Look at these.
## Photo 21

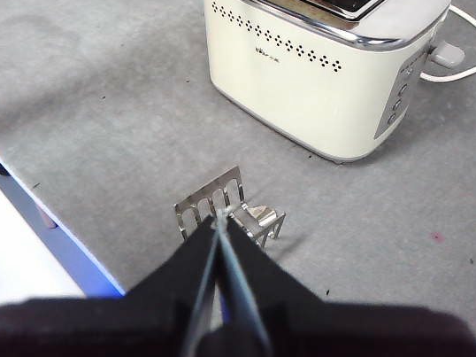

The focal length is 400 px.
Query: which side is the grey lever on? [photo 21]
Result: right
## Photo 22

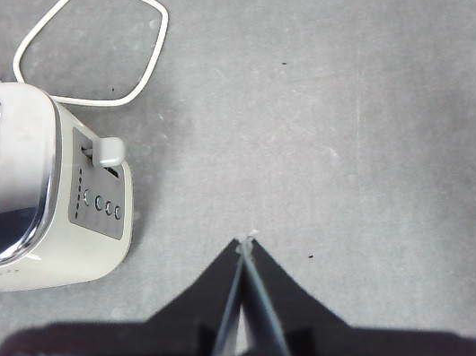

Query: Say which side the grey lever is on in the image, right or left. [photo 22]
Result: left
